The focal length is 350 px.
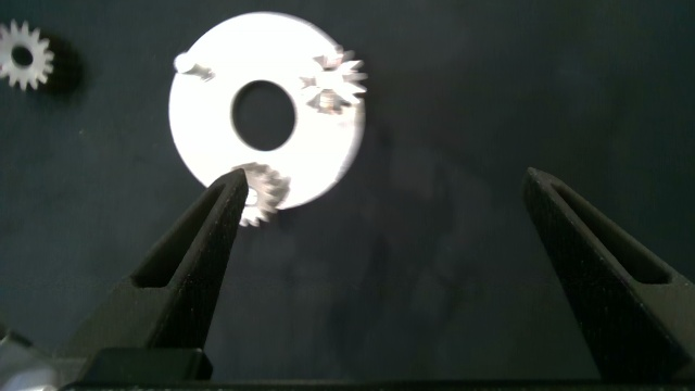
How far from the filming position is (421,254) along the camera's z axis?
0.279m

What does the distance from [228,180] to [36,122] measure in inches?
10.16

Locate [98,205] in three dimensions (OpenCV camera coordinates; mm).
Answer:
(-201, 8, 277)

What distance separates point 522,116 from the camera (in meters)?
0.258

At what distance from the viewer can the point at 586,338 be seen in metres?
0.091

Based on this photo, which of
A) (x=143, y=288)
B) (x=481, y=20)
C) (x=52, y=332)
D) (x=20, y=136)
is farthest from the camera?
(x=52, y=332)

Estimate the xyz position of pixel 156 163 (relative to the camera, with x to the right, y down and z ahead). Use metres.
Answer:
(-0.150, -0.025, 0.270)

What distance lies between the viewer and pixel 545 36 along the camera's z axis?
0.248 metres

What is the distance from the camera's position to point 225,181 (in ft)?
0.371

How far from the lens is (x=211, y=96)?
25.5cm

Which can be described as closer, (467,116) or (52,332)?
(467,116)

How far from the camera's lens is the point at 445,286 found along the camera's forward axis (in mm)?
283

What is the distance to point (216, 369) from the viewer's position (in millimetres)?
301

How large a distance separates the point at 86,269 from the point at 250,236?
0.462 feet

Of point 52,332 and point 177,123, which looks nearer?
point 177,123

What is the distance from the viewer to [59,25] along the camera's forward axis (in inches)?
10.03

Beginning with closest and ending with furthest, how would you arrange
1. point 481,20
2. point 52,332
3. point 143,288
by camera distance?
point 143,288 → point 481,20 → point 52,332

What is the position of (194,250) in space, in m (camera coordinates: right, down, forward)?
(-0.039, 0.013, 0.086)

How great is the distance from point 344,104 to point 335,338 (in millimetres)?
189

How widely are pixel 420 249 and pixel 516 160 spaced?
9.9 centimetres

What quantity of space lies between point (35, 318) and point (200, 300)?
321mm

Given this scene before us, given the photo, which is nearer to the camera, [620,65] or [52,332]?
[620,65]

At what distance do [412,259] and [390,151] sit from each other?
0.087m
